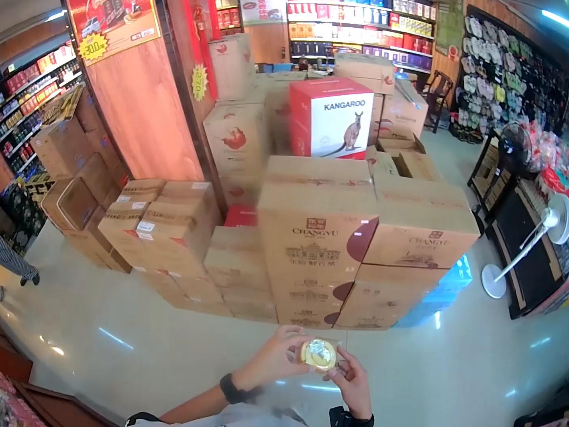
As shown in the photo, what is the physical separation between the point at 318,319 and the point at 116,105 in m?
1.52

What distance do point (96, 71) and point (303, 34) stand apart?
3800 millimetres

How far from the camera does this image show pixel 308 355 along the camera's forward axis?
42.3 cm

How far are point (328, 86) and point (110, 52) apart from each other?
85.9 centimetres

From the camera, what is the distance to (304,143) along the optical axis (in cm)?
91.4

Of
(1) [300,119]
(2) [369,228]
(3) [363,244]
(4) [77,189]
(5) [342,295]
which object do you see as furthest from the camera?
(4) [77,189]

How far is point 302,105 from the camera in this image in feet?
2.63

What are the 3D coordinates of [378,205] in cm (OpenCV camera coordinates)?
(28.2, -2.4, 70.4)

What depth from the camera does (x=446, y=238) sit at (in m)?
0.70

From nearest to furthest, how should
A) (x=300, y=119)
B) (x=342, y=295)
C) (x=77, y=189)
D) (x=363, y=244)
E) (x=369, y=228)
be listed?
(x=369, y=228) → (x=363, y=244) → (x=300, y=119) → (x=342, y=295) → (x=77, y=189)

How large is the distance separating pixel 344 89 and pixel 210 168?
680 millimetres

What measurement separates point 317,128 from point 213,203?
0.62 meters

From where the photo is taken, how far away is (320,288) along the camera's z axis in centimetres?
102.5

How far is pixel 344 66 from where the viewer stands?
3.347 feet

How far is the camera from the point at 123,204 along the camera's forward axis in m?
0.99

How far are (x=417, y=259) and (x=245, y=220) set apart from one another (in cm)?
90.1

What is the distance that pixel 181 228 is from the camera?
2.969ft

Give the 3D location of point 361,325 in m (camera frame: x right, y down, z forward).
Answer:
(0.481, 0.674, 1.345)

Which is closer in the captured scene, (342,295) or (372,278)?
(372,278)

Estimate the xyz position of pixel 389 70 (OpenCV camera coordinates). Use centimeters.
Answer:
(54.4, -71.3, 100.4)

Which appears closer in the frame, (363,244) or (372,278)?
(363,244)

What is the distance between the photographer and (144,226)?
89.6 cm
